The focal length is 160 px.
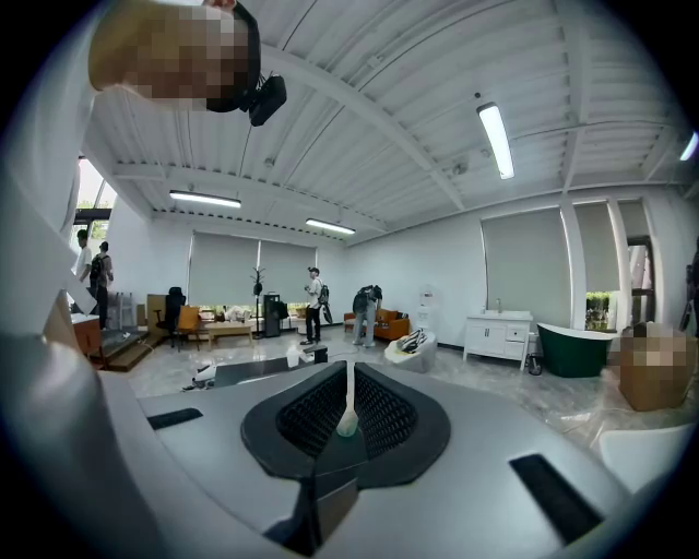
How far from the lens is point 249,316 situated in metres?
3.675

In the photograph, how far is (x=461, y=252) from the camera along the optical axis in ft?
9.419

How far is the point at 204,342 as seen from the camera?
2.648 meters

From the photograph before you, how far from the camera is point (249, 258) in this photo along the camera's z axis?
3.848 metres

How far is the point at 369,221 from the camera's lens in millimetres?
3621

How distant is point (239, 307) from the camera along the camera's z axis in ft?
11.860

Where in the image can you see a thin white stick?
(350, 389)

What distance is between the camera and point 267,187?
88.76 inches

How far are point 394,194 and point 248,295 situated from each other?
4.060 meters

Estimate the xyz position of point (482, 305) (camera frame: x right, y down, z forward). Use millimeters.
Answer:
(2356, 457, 2522)

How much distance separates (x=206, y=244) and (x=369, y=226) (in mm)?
3970

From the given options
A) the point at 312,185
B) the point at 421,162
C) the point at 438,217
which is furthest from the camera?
the point at 438,217

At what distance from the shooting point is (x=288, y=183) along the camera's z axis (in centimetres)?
234.2

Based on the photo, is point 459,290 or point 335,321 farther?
point 335,321

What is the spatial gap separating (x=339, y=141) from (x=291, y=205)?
6.133 ft

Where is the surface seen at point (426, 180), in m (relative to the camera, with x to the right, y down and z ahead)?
(1.165, -1.553, 2.228)

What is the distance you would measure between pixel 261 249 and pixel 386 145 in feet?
12.269

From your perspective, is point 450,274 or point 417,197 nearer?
point 417,197
